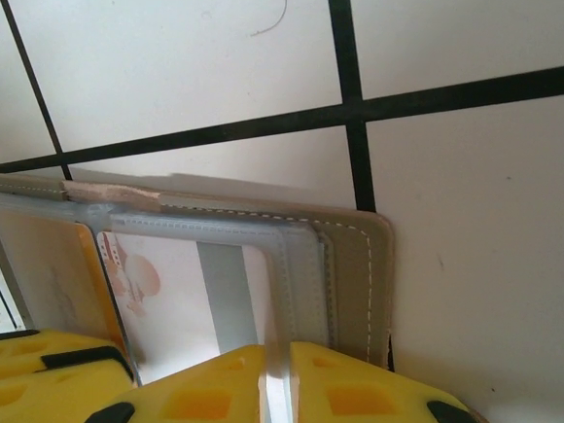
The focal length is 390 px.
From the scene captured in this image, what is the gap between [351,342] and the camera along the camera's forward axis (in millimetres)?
86

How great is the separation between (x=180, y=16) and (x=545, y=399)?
0.106 metres

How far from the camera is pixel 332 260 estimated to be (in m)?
0.081

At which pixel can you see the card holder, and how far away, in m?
(353,265), 0.080 m

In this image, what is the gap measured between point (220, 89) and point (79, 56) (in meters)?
0.048

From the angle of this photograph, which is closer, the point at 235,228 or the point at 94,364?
the point at 235,228

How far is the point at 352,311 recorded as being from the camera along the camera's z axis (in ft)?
0.272

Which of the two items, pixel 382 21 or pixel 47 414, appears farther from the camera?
pixel 47 414

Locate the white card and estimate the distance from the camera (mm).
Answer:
[173,295], 103 mm

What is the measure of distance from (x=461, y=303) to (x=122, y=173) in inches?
3.67

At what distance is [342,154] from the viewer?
2.97 inches

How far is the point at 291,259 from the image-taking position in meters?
0.083

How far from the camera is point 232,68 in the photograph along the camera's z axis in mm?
81

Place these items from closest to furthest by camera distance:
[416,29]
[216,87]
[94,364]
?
[416,29]
[216,87]
[94,364]

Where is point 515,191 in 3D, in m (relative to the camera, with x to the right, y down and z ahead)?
(0.038, -0.003, 0.063)

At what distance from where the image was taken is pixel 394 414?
2.43 inches

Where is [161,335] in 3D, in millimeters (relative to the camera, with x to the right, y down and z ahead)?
(-36, 37, 111)

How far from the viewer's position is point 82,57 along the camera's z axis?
0.334ft

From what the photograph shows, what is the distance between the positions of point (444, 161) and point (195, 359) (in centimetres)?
8.4
